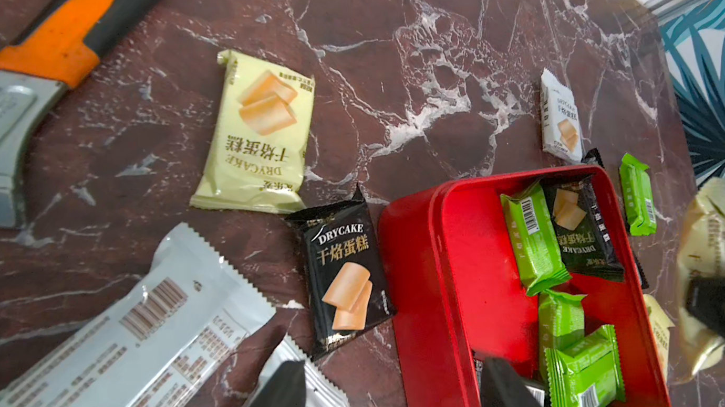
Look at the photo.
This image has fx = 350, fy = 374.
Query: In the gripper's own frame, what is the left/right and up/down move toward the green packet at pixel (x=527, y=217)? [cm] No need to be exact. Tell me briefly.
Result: Move 11 centimetres to the right and 7 centimetres down.
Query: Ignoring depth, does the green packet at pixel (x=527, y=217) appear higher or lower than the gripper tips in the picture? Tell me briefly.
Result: The green packet at pixel (x=527, y=217) is higher in the picture.
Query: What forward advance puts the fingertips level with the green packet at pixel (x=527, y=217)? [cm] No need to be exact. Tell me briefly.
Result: Around 17 centimetres to go.
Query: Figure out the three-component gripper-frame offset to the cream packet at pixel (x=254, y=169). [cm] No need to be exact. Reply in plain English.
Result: Roughly 7 centimetres to the left, 1 centimetre up and 9 centimetres forward.
